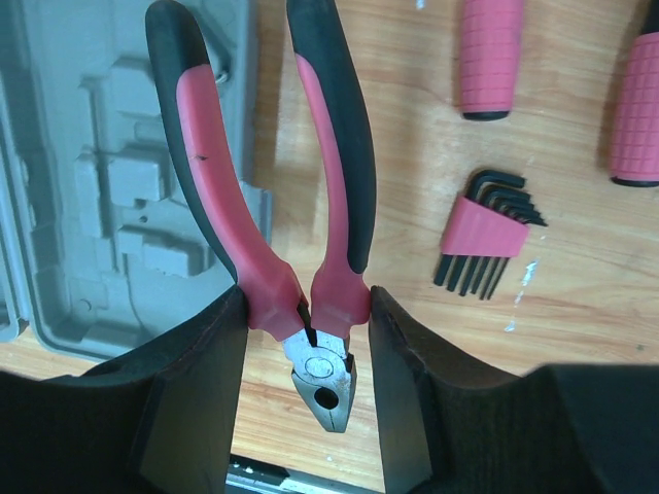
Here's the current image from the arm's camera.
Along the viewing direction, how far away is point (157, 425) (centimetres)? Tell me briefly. Point (157, 425) has a depth from the camera of 6.4 centimeters.
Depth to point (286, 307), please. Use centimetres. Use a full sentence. From the look of it, point (286, 307) is 13.1 centimeters from the camera.
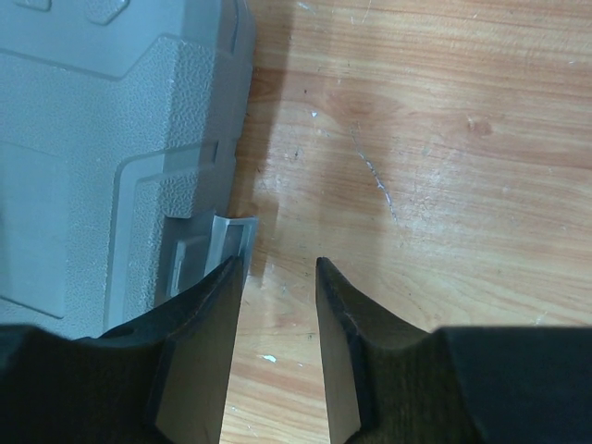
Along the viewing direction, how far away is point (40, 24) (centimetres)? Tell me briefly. Point (40, 24) has a depth from the camera of 10.9 centimeters.
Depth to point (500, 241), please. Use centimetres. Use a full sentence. From the look of it, point (500, 241) is 14.5 centimeters from the camera.
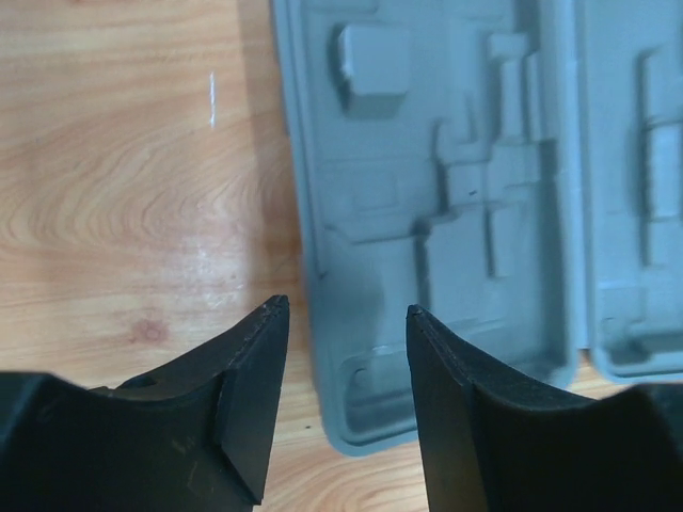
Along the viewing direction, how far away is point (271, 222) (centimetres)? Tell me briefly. Point (271, 222) has a depth from the camera of 18.6 centimeters.
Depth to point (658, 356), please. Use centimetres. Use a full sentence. From the look of it, point (658, 356) is 19.6 centimeters from the camera.
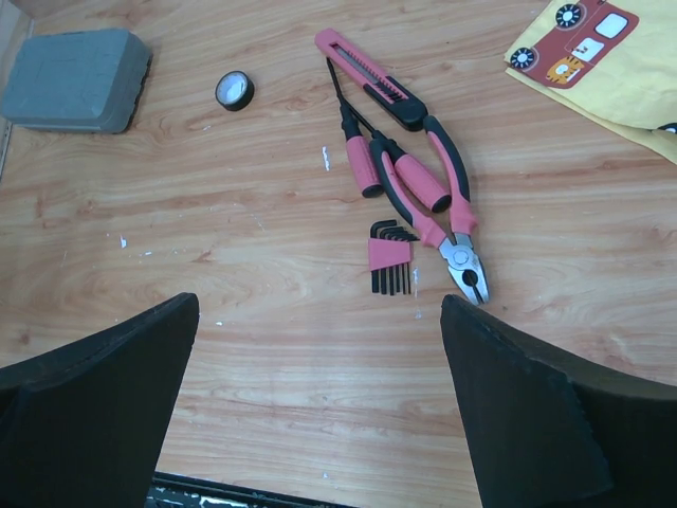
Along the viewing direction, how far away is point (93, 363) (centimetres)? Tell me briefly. Point (93, 363) has a depth from the camera of 8.6 centimeters.
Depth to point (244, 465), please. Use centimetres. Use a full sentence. From the look of it, point (244, 465) is 35.1 centimeters from the camera.
